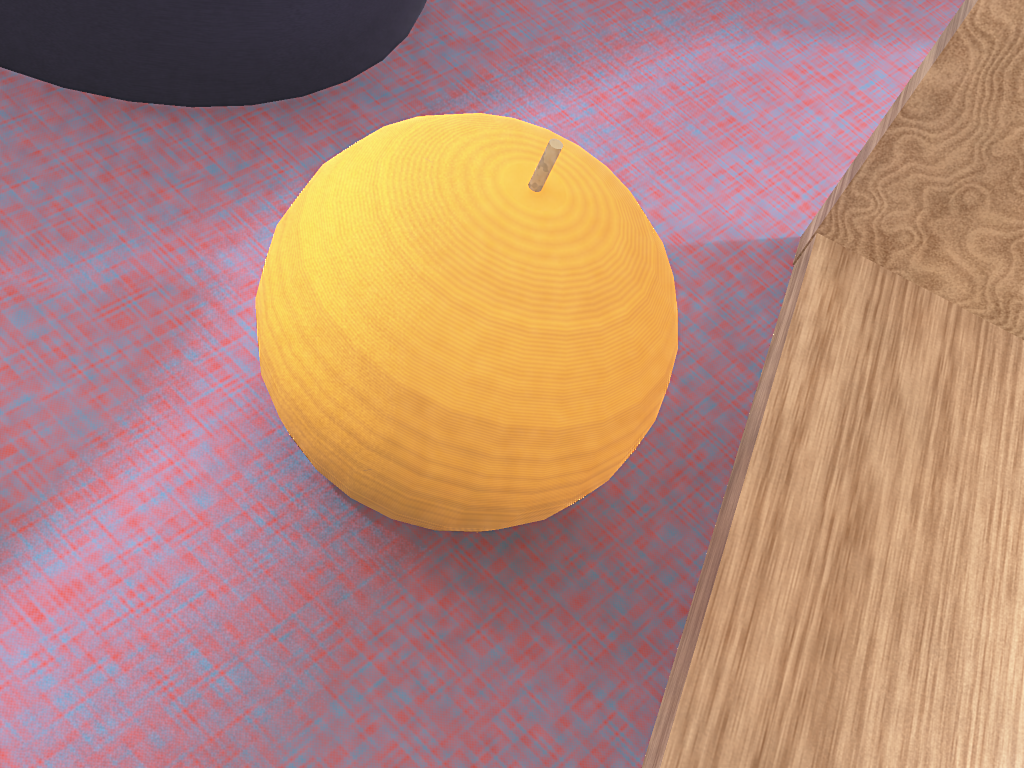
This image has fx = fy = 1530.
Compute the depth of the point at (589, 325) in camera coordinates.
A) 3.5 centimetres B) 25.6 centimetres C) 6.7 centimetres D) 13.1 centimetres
B) 25.6 centimetres
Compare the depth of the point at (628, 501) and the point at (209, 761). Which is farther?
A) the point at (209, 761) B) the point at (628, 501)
B) the point at (628, 501)
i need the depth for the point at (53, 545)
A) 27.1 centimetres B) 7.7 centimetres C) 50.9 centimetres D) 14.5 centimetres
A) 27.1 centimetres
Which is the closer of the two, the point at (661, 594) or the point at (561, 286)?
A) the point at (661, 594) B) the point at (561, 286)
B) the point at (561, 286)
